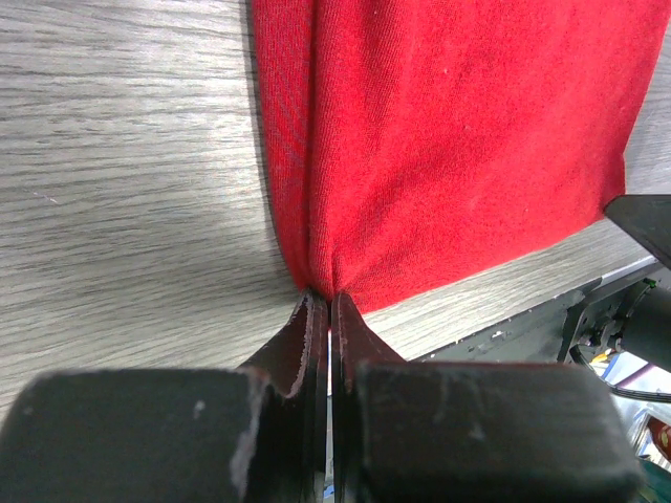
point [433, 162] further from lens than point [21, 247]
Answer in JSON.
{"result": true}

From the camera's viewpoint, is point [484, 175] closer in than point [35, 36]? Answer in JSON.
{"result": false}

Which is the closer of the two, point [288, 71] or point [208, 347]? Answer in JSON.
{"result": "point [288, 71]"}

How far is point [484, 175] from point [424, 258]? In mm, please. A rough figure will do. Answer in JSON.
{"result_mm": 46}

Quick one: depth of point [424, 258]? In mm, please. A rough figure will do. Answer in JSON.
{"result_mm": 169}

